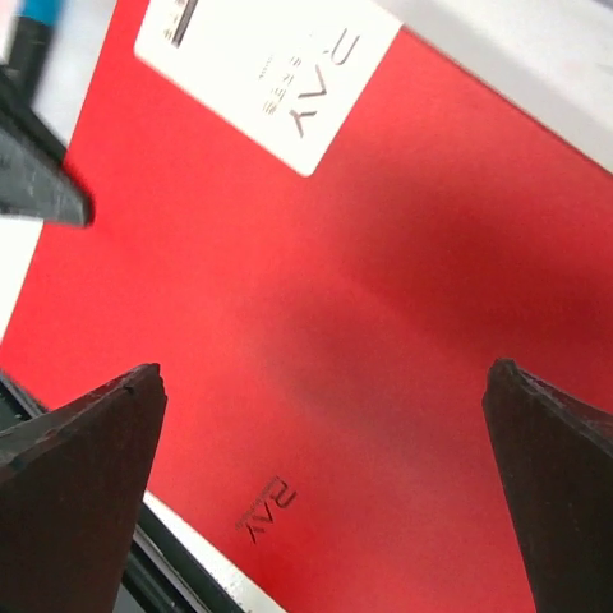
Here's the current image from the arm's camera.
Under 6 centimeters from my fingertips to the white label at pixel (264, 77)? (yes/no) no
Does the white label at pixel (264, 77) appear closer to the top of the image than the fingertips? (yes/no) yes
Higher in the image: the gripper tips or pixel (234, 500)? the gripper tips
